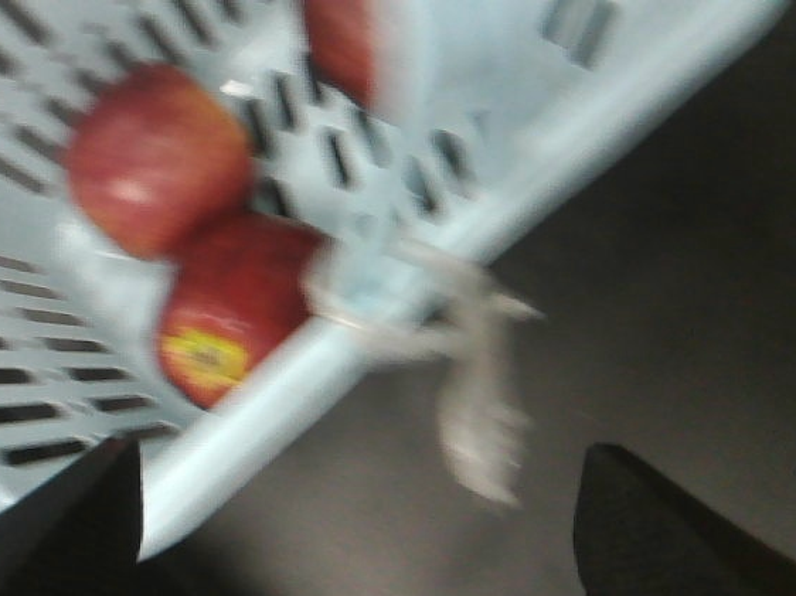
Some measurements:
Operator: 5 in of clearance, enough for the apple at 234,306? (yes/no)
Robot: Yes.
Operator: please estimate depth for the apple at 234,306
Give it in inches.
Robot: 10.1 in.
